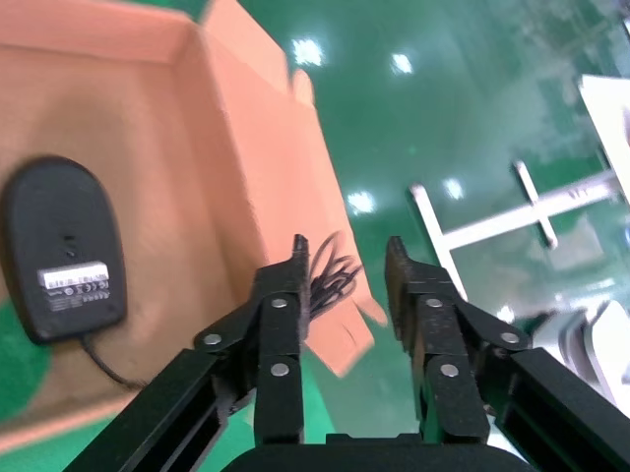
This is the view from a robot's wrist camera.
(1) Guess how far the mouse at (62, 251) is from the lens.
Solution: 26.3 cm
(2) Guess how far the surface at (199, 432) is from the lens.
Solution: 8.4 cm
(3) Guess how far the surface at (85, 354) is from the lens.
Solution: 27.1 cm
